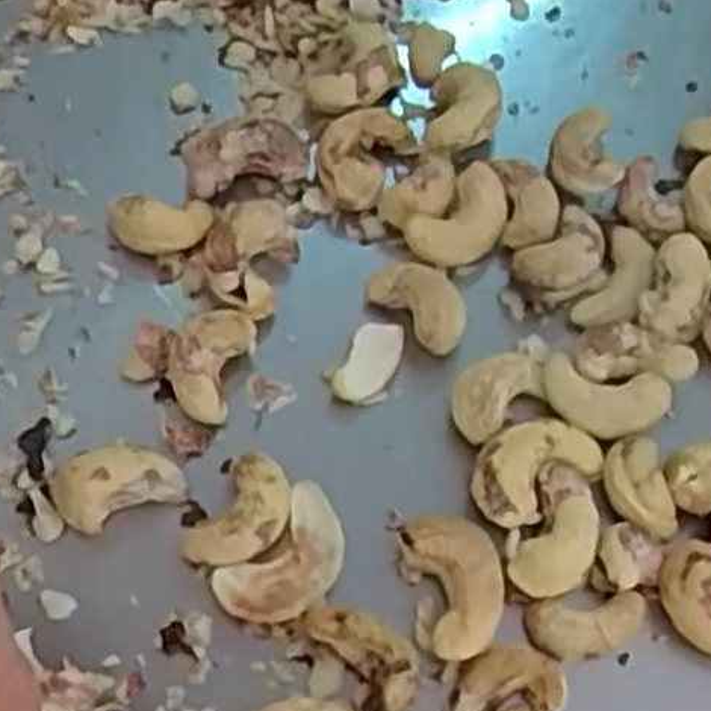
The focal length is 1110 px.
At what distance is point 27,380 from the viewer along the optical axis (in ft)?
0.764

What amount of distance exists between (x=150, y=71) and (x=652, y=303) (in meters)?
0.128

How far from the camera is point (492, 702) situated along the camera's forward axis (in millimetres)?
202

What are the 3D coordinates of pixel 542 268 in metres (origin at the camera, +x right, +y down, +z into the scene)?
(0.040, -0.018, 0.234)

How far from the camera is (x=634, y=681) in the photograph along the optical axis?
0.211 metres

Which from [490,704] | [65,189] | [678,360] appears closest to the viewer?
[490,704]

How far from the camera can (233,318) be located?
0.230 m

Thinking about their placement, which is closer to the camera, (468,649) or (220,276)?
(468,649)

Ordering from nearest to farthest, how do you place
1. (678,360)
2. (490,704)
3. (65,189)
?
(490,704), (678,360), (65,189)

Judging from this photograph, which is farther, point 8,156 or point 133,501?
point 8,156

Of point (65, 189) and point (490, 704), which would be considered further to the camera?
point (65, 189)

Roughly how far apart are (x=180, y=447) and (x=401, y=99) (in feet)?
0.328

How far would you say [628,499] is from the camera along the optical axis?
0.713ft

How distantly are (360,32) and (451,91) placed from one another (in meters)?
0.026

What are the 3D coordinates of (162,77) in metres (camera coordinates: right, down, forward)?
(-0.045, -0.065, 0.266)

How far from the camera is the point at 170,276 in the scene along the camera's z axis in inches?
9.66

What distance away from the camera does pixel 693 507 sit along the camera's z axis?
21.6cm

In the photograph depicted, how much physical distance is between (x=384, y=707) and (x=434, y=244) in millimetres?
98

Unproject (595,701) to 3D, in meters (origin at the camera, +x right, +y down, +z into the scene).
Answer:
(0.046, 0.066, 0.209)

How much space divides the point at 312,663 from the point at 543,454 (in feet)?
0.198

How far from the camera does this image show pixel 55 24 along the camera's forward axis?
26.9 cm

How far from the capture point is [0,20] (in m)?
0.269

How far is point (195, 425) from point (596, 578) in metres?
0.085
